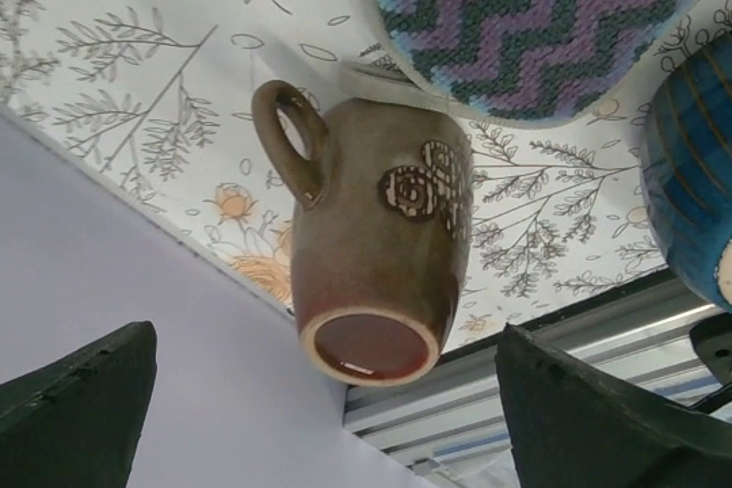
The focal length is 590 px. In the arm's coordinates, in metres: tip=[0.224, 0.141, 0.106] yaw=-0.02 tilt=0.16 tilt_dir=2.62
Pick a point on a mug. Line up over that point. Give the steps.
Mug: pixel (377, 179)
Going straight down, the gripper lands at: (337, 259)
Error right in the picture ≈ 0.009 m
Error up in the picture ≈ 0.008 m
Picture right, in the arm's axes = (cos(yaw), sin(yaw)) = (cos(-0.02), sin(-0.02)) = (1.000, -0.020)
Picture up, in the arm's axes = (-sin(yaw), cos(yaw)) = (0.020, 1.000)
Move = error right · picture right + error up · picture up = 0.009 · (1.000, -0.020) + 0.008 · (0.020, 1.000) = (0.009, 0.008) m
New position = tip + move = (0.224, 0.141) + (0.009, 0.008) = (0.233, 0.149) m
Distance to move = √(0.009² + 0.008²) = 0.012 m
Lined up before moving (within 0.02 m)? 0.012 < 0.02, so yes
